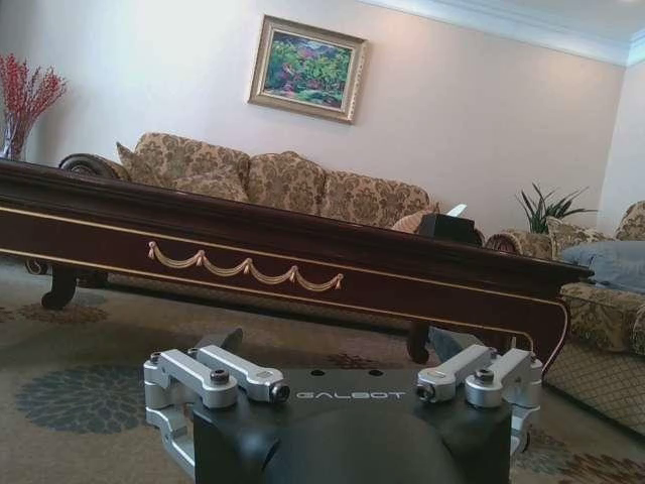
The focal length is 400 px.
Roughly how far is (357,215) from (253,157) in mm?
819

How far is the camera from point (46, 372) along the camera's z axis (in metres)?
1.003

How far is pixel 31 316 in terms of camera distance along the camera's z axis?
1.406 m

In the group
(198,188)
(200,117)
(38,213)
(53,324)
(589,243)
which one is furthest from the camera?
(200,117)

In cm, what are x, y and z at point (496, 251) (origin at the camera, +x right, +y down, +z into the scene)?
(42.9, 1.8, 94.4)

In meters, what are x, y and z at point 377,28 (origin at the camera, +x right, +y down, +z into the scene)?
(0.459, -1.653, 3.010)

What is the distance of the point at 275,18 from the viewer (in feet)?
9.535

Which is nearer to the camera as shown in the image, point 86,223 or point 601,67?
point 86,223

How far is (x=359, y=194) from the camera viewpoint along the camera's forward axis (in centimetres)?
271.2

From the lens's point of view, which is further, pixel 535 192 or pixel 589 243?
pixel 535 192

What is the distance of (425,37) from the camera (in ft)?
10.017

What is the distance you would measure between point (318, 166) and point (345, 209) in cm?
37.4

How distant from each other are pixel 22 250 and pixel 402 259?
862 mm

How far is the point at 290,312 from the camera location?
83.01 inches

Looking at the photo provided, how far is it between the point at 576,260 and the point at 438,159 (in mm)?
1685

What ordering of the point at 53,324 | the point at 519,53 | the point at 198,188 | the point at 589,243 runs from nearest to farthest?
the point at 53,324 → the point at 589,243 → the point at 198,188 → the point at 519,53

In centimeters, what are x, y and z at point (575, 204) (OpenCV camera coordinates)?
(214.1, -33.2, 324.5)

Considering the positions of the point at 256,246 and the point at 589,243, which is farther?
the point at 589,243

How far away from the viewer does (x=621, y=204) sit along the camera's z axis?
3.057 meters

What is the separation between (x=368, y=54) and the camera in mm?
3011

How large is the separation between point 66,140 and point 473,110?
3.068 meters

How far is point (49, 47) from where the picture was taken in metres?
2.762

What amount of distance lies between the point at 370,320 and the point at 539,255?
87.6 centimetres
